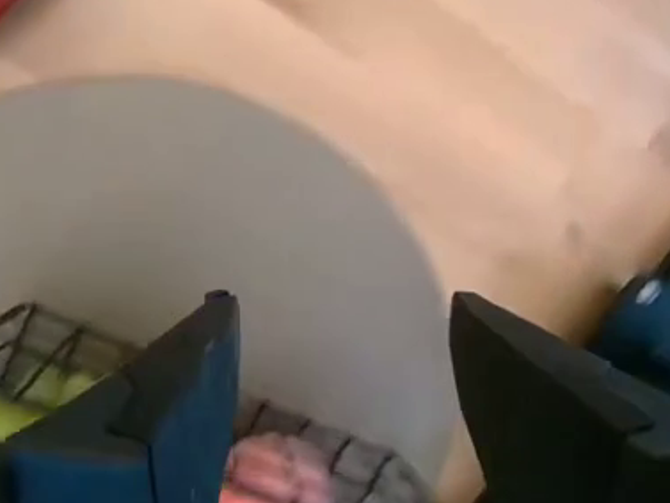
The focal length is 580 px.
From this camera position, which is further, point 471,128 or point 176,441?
point 471,128

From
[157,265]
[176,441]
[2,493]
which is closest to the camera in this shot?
[2,493]

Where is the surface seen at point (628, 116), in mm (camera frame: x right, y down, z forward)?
(155, -72, 313)

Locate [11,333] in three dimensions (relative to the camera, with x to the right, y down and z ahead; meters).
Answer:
(-0.181, 0.046, 0.307)

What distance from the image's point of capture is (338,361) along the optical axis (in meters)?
0.33

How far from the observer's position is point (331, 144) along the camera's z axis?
298 millimetres

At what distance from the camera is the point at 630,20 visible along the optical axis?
29.9cm

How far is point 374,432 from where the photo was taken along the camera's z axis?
0.35m

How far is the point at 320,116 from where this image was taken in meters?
0.29

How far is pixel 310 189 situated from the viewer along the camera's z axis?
0.30 meters

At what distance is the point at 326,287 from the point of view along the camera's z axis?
0.32 m

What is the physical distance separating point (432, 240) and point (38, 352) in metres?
0.23

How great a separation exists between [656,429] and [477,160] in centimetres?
26.1

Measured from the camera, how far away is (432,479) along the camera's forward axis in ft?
1.19

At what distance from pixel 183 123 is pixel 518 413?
0.24m

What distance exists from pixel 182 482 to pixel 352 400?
0.922ft

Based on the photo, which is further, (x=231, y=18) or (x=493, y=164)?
(x=493, y=164)

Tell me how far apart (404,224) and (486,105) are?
7.6cm

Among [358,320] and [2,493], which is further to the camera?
[358,320]

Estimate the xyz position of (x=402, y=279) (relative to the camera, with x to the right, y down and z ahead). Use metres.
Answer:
(0.037, 0.015, 0.324)

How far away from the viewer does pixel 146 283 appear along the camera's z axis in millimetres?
307

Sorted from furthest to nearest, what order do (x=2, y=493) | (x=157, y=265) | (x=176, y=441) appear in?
(x=157, y=265) > (x=176, y=441) > (x=2, y=493)

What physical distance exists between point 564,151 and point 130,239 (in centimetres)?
23.8
